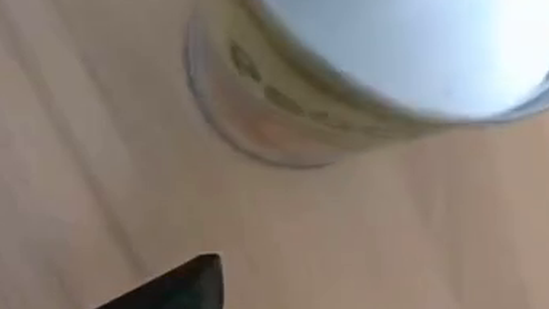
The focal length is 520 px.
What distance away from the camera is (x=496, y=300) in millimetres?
181

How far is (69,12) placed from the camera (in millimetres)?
201

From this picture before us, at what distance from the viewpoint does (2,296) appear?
192mm

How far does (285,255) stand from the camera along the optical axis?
0.17 metres

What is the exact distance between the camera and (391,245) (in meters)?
0.18

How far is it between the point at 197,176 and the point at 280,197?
0.096ft

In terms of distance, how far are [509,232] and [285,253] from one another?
8.6 cm

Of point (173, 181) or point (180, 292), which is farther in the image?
point (173, 181)

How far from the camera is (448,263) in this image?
178 millimetres

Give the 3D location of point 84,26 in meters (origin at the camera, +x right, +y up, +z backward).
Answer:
(-0.066, 0.045, -0.201)

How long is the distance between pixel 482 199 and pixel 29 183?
162 millimetres

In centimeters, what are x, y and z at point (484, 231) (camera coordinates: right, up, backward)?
(7.8, -2.8, -18.2)

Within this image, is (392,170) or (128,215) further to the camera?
(128,215)

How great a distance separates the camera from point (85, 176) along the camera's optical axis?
19.9cm

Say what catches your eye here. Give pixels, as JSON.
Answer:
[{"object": "can", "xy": [413, 12]}]

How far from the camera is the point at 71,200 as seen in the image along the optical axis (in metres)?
0.20

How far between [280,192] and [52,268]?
0.285 feet

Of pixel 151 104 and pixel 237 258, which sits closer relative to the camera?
pixel 237 258
